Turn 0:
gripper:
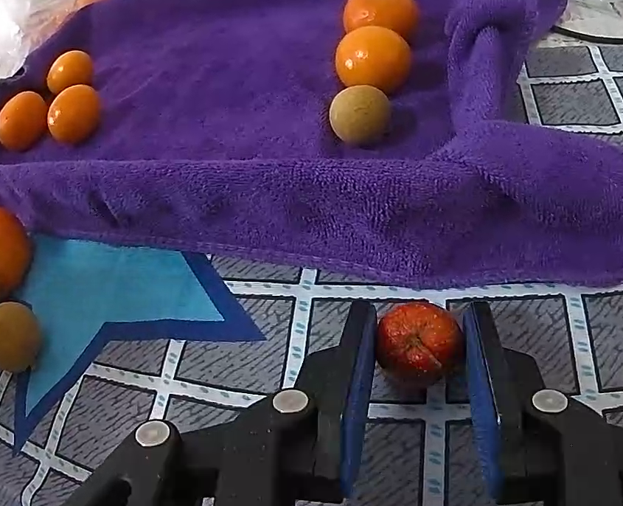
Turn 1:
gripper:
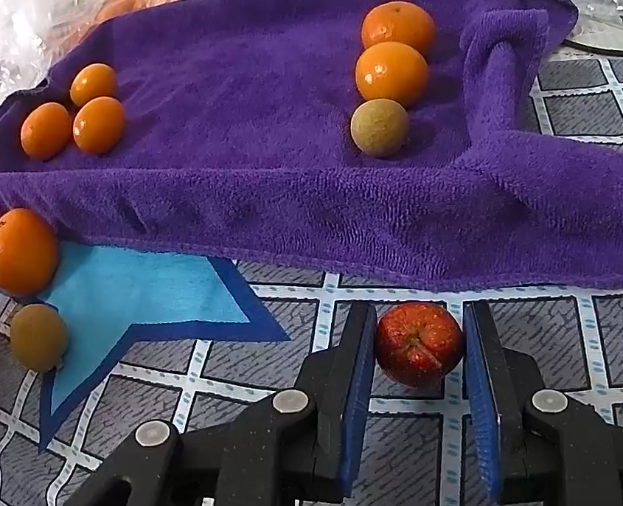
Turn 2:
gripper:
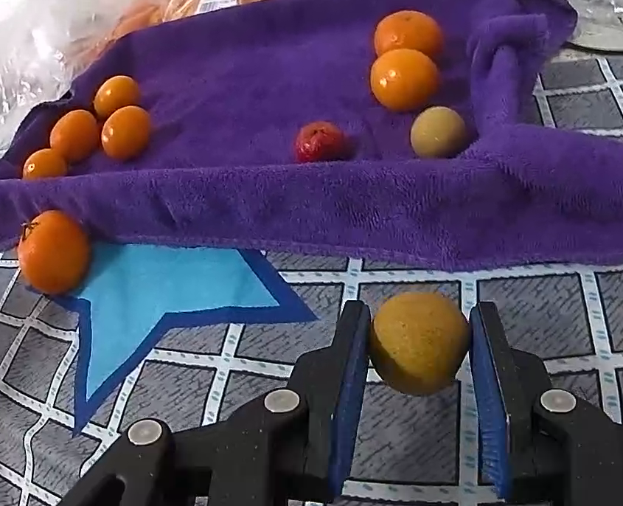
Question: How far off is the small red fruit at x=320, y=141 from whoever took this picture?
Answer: 19.7cm

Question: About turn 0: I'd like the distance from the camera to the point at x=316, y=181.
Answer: 12.9cm

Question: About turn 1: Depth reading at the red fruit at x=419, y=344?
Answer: 10.8cm

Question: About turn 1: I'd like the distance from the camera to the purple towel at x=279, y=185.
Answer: 14.4cm

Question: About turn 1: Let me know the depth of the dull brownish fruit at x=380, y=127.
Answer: 17.6cm

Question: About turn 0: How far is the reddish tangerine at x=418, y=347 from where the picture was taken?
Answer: 10.7cm

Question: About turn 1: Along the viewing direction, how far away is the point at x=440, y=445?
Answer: 11.4cm

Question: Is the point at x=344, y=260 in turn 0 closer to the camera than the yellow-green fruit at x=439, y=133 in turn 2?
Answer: Yes

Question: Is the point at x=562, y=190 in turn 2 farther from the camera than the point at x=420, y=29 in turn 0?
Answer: No

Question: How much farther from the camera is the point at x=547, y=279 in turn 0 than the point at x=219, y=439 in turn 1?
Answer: 4.5cm

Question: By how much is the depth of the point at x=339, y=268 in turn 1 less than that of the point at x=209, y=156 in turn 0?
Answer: 4.0cm

